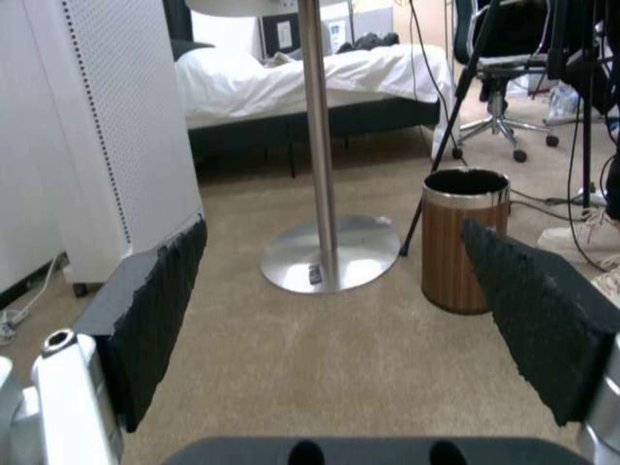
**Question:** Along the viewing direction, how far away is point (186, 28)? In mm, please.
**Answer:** 2832 millimetres

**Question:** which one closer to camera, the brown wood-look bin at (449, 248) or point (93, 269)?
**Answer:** The brown wood-look bin at (449, 248)

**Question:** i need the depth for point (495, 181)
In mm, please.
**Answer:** 874 millimetres

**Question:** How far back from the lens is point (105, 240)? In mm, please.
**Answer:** 1128 millimetres

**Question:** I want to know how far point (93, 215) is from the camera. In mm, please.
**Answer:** 1105 millimetres

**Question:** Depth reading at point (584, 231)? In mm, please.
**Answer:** 952 millimetres

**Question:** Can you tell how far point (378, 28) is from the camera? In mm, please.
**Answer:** 4634 millimetres

